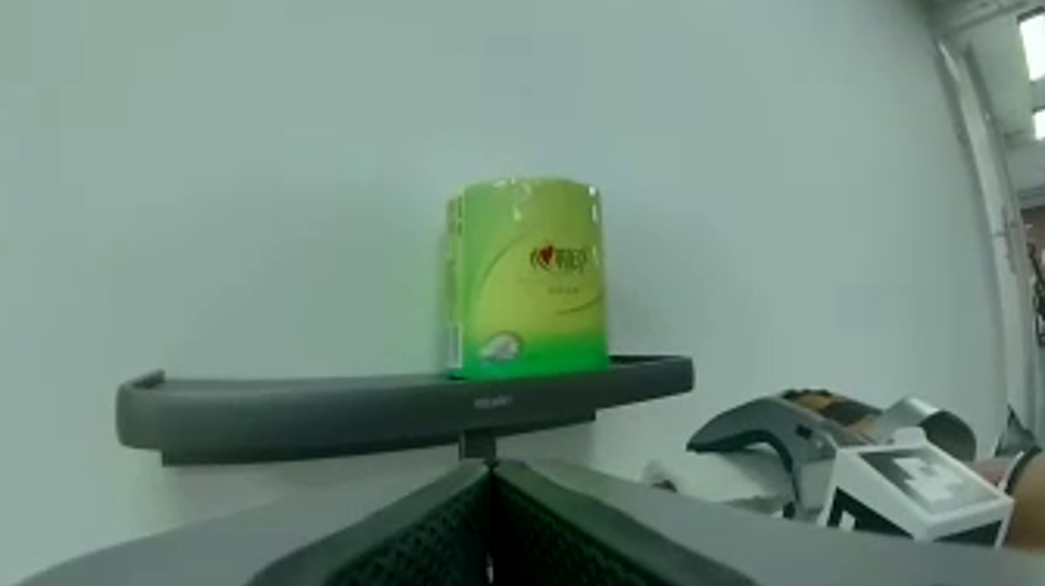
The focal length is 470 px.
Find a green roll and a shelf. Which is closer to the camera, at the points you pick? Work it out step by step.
Green roll: at (528, 278), depth: about 23.1 cm
Shelf: at (391, 409), depth: about 17.0 cm
Comparison: 17.0 < 23.1
Closer to the camera: shelf
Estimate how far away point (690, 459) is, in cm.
28.7
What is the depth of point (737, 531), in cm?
6.4
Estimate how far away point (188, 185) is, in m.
0.23
